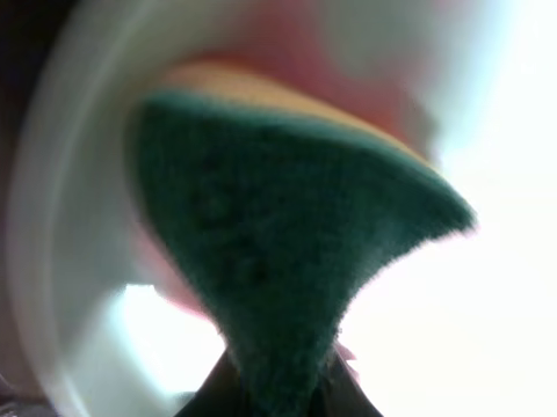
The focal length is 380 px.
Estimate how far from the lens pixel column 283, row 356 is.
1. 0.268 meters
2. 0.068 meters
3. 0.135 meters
2. 0.068 meters
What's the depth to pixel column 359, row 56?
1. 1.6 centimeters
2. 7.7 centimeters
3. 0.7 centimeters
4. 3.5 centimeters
2. 7.7 centimeters
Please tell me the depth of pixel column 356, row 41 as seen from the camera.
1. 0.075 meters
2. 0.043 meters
1. 0.075 meters
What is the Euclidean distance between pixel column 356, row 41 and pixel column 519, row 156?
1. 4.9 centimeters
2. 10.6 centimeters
1. 4.9 centimeters
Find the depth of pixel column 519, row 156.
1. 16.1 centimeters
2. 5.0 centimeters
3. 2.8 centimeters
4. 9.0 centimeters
4. 9.0 centimeters
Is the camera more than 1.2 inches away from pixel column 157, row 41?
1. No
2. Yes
2. Yes
